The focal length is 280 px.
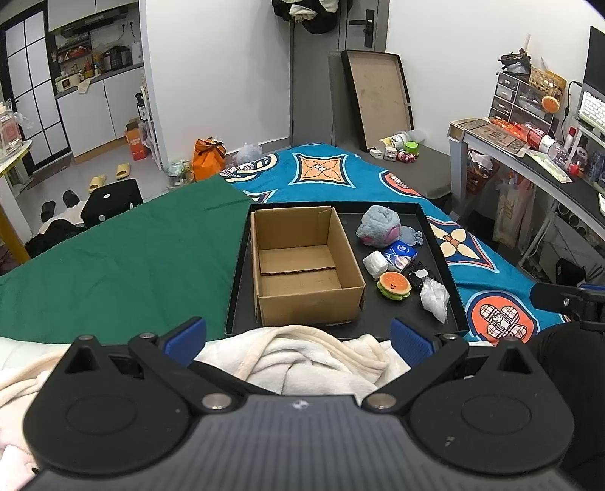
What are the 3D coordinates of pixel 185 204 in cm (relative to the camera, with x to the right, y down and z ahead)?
(-29.1, -12.0, 67.2)

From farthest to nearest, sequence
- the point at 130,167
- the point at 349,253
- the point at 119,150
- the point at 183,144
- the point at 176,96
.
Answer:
the point at 119,150, the point at 130,167, the point at 183,144, the point at 176,96, the point at 349,253

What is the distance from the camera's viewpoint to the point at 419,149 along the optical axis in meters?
1.011

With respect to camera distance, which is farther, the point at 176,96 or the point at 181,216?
the point at 176,96

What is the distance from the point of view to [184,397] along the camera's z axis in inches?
2.27

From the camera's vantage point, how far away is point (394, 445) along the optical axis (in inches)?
1.72

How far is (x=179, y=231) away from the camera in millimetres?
600

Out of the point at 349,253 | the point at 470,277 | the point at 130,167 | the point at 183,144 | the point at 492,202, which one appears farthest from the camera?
the point at 130,167

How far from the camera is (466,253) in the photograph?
538mm

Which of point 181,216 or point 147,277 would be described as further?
point 181,216

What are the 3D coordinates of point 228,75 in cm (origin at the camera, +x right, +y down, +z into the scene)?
(-40.6, -101.7, 136.2)

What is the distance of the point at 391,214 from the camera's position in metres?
0.534

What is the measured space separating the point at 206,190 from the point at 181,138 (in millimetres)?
989

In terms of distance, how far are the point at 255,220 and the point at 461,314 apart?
393 mm

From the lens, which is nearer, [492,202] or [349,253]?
[349,253]

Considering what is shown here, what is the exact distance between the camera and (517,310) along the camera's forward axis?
430 millimetres

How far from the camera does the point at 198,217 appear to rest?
2.083 feet

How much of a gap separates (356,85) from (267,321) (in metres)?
0.894

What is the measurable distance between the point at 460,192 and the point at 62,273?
3.668ft

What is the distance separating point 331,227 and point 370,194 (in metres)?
0.252

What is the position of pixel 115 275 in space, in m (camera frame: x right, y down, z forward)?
(-0.389, 0.051, 0.503)

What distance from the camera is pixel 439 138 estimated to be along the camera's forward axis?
3.259 ft

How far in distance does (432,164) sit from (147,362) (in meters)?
1.059
